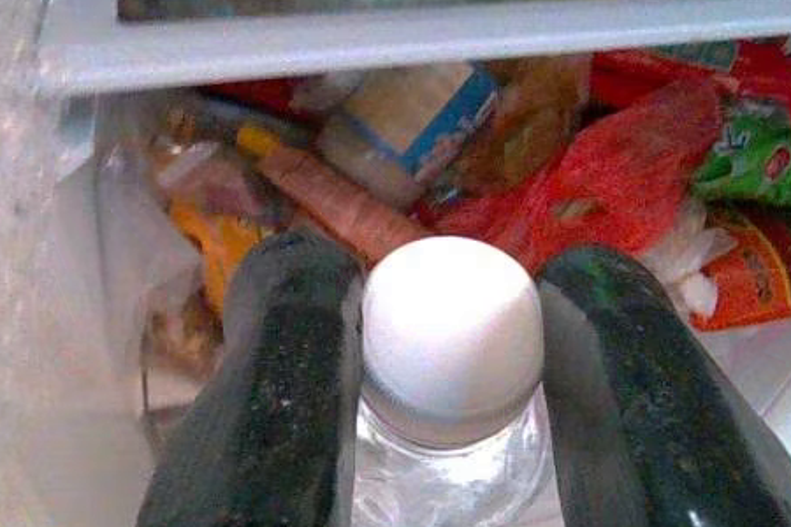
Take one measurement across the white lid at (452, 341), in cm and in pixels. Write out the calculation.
True size ≈ 2.8 cm
Edges: (452, 238), (452, 445)
Apparent size = 445 - 238 = 207 px
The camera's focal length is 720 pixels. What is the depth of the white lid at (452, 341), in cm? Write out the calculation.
Depth = focal length · true size / apparent size = 720 · 2.8 / 207 = 9.7 cm
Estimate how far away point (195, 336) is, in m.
0.41
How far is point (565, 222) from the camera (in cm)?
44.7
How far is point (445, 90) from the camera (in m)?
0.45
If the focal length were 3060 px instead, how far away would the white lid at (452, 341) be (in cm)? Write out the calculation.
Depth = focal length · true size / apparent size = 3060 · 2.8 / 207 = 41.4 cm
